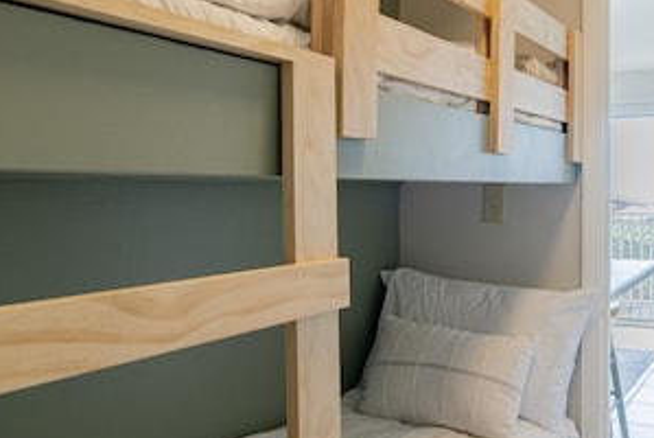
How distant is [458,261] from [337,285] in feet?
4.51

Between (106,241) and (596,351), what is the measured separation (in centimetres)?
142

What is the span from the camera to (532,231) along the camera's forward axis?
216 cm

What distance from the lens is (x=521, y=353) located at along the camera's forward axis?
1.93 metres

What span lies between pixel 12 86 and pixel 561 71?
1.67 metres

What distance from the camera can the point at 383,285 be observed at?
2425mm

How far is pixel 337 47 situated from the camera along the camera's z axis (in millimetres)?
1087

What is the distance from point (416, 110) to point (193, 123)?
530 mm

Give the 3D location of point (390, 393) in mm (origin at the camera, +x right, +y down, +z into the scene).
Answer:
(195, 511, 2077)

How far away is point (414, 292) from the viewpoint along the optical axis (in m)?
2.29

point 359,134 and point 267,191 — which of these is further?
point 267,191

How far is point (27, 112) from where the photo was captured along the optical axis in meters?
0.71

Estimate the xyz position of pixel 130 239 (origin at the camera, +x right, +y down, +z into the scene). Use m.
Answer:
(-0.43, 0.05, 1.73)

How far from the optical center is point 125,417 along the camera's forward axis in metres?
1.74

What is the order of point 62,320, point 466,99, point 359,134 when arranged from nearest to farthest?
point 62,320 → point 359,134 → point 466,99

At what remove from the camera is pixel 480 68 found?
149 cm

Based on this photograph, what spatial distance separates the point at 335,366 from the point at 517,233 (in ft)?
4.25

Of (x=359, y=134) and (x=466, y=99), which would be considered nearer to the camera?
(x=359, y=134)

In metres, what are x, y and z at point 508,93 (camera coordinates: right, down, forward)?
(0.42, -0.29, 1.56)

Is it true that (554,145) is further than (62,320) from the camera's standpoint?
Yes

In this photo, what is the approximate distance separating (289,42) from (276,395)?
1288mm

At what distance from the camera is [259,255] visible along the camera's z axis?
203 cm

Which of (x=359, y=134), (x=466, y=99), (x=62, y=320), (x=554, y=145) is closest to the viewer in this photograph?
(x=62, y=320)
